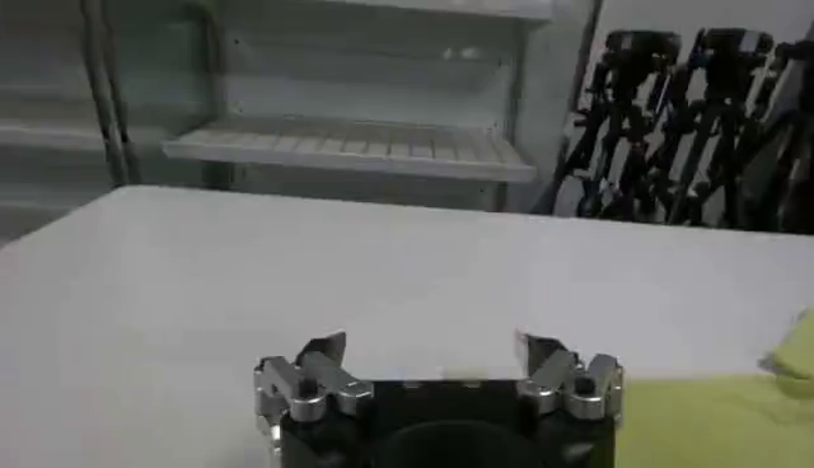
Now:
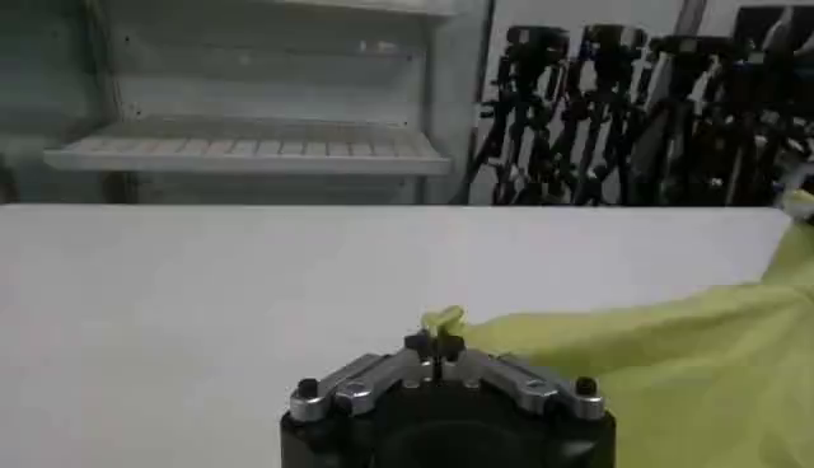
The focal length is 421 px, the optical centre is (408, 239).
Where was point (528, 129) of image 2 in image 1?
[623, 140]
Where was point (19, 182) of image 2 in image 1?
[141, 167]
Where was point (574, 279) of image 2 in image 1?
[676, 304]
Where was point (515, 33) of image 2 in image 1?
[617, 38]
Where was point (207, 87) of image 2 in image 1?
[303, 87]
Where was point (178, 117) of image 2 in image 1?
[275, 115]
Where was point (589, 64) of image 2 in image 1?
[700, 72]
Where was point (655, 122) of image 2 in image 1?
[775, 138]
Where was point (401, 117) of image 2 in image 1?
[486, 123]
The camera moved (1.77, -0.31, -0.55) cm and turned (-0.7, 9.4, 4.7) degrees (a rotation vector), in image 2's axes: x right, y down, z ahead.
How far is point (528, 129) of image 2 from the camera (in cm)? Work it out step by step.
Match in image 1: (623, 140)
Lens distortion: small
Corrected for the turn = (623, 140) rotated by (0.7, -9.4, -4.7) degrees = (534, 128)
Shift in x = 534 - 528 = 6 px, too small to triangulate
Depth ≈ 116.0 cm
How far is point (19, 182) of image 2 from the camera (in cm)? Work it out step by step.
Match in image 1: (141, 167)
Lens distortion: small
Corrected for the turn = (141, 167) rotated by (0.7, -9.4, -4.7) degrees = (25, 180)
Shift in x = 25 - 19 = 6 px, too small to triangulate
Depth ≈ 83.6 cm
